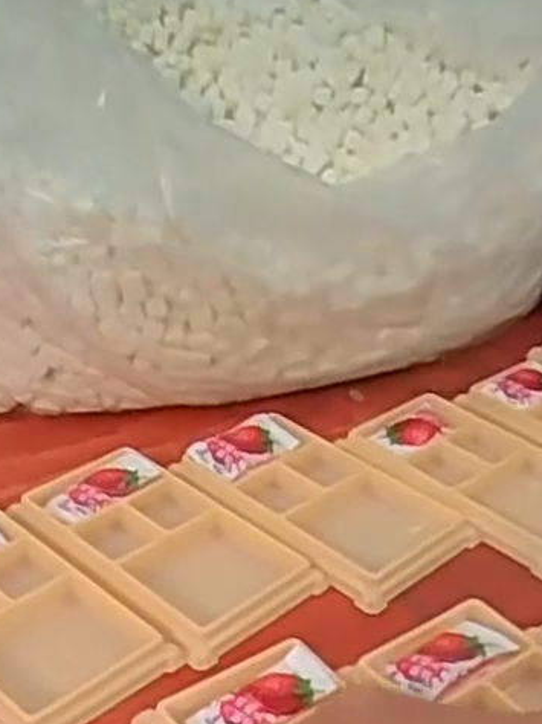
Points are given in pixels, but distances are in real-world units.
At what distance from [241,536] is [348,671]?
94 millimetres

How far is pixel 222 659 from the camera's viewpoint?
16.08 inches

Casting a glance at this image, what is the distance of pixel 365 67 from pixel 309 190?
23.3 cm

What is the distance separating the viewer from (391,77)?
709 millimetres

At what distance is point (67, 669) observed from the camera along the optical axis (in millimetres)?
396

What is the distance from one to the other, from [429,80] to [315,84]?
0.247 ft

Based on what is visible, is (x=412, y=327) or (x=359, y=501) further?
(x=412, y=327)

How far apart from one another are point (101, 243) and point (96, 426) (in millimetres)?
102

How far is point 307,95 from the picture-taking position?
2.367 ft

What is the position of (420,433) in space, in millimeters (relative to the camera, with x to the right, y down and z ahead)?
(78, 38, 543)

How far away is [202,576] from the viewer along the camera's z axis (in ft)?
1.505

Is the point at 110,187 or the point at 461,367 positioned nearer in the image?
the point at 110,187

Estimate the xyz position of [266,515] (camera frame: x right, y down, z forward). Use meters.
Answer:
(-0.002, 0.071, 0.472)

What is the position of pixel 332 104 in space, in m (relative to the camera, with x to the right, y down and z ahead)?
(0.039, -0.168, 0.718)

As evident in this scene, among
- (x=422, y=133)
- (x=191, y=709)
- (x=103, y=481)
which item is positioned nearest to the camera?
(x=191, y=709)

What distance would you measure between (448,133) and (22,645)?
1.435ft

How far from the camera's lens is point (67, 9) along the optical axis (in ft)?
1.732

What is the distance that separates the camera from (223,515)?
1.569ft

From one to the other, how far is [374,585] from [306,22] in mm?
452

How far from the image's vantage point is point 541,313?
0.678m

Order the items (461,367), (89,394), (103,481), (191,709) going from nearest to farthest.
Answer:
(191,709)
(103,481)
(89,394)
(461,367)

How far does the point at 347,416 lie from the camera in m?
0.575

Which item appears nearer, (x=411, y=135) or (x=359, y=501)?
(x=359, y=501)
